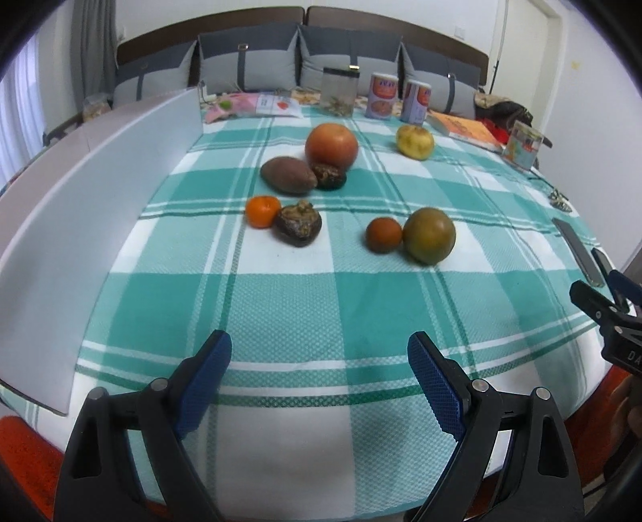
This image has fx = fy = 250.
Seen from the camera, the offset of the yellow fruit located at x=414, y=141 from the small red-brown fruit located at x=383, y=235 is 4 in right, 7 in up and 6 in forward.
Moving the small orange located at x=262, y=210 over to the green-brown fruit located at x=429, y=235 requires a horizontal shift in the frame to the right.
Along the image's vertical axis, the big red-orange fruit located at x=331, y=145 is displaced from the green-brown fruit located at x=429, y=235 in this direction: up.
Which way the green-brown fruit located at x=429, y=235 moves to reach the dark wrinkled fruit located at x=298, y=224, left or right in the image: left.
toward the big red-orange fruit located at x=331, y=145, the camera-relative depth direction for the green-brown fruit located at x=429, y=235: farther
